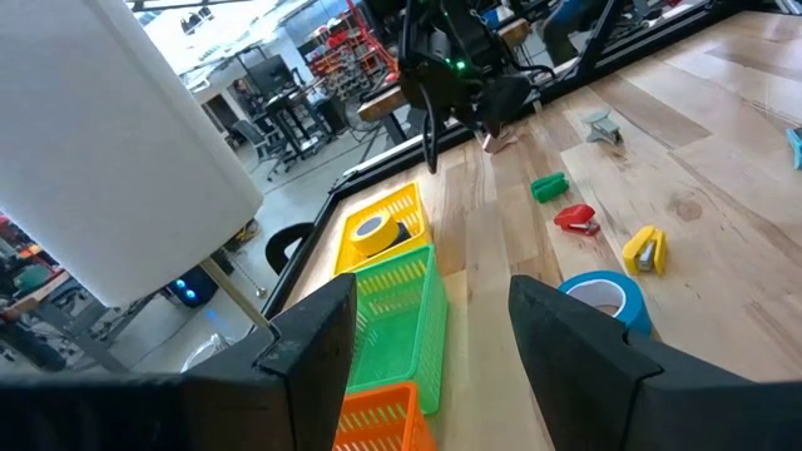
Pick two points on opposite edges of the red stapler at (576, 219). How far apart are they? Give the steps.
Actual size ≈ 3.5 cm
Edges: (554, 219), (593, 219)
Size in the image = 593 − 554 = 39 px
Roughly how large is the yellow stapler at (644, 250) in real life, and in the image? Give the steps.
Actual size ≈ 3.5 cm
Edges: (644, 227), (644, 271)
Size in the image = 271 − 227 = 44 px
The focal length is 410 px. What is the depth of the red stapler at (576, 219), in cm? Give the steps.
Depth = focal length × actual size ÷ size in the image = 410 × 3.5 ÷ 39 = 36.8 cm
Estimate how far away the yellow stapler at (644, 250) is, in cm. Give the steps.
Depth = focal length × actual size ÷ size in the image = 410 × 3.5 ÷ 44 = 32.6 cm
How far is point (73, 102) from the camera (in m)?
0.25
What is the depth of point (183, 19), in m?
4.06
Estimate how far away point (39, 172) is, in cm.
25.5
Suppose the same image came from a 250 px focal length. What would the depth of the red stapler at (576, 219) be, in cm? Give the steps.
Depth = focal length × actual size ÷ size in the image = 250 × 3.5 ÷ 39 = 22.4 cm
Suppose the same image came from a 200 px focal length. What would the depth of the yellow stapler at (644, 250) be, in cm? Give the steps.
Depth = focal length × actual size ÷ size in the image = 200 × 3.5 ÷ 44 = 15.9 cm
